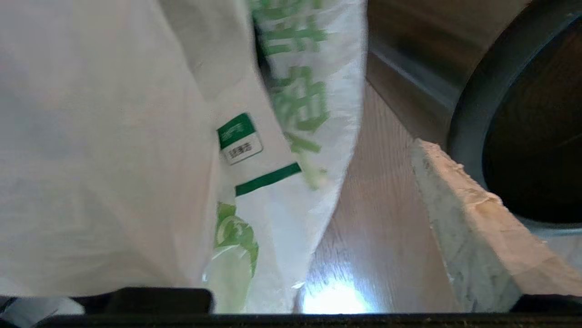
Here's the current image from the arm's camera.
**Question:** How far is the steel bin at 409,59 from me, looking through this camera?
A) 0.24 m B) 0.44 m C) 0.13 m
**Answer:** A)

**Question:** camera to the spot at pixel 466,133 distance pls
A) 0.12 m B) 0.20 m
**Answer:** B)

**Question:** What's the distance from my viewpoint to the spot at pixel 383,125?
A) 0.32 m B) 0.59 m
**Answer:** B)

